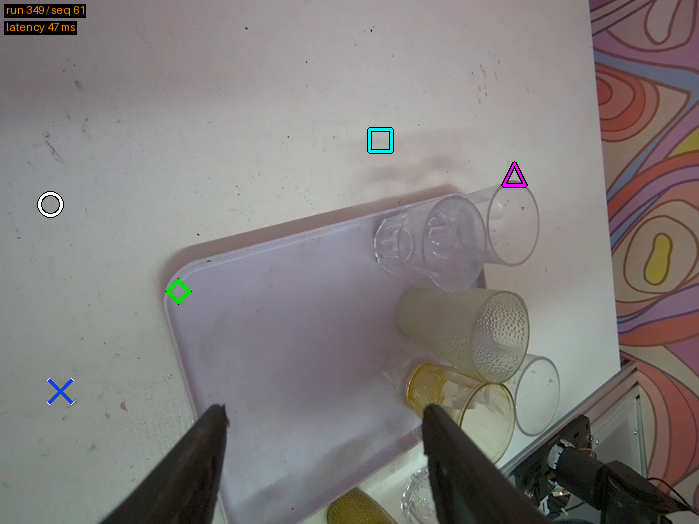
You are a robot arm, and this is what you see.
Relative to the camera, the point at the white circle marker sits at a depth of 20.0 cm.
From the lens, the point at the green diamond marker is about 24.3 cm away.
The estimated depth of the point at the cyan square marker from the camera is 34.3 cm.
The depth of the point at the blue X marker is 20.8 cm.
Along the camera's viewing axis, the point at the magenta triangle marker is 46.4 cm out.
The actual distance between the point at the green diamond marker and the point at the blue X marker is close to 10.8 cm.
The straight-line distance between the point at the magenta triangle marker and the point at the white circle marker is 54.6 cm.
